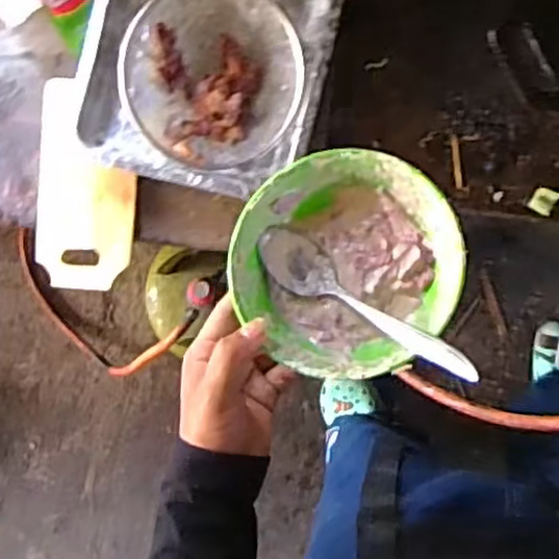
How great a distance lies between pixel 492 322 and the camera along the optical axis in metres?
1.419

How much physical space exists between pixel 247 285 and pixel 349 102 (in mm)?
407

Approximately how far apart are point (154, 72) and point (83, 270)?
23.5cm

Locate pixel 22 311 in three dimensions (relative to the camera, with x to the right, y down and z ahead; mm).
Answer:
(-512, 64, 1435)

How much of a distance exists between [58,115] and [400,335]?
0.518 meters

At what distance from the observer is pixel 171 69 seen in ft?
2.653

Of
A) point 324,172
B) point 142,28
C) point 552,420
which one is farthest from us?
point 552,420

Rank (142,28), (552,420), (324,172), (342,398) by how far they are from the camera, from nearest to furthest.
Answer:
(324,172) → (142,28) → (552,420) → (342,398)

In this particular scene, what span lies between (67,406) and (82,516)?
227mm

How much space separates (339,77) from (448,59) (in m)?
0.120

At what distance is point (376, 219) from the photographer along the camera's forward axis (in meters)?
0.513

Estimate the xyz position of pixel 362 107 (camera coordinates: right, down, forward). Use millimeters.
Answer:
(91, -190, 841)

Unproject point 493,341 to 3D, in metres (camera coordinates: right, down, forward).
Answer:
(0.403, 0.119, 1.425)

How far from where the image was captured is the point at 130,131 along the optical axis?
82.9 cm

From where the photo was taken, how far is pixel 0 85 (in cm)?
87.0

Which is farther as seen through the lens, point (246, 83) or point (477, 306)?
point (477, 306)

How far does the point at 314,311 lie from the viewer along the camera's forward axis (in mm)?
514

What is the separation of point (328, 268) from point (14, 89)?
1.768 feet

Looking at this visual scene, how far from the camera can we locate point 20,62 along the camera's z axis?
87.5 cm

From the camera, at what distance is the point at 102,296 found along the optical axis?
4.712 feet

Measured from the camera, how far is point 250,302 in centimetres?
49.8

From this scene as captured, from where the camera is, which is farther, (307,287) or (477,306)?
(477,306)
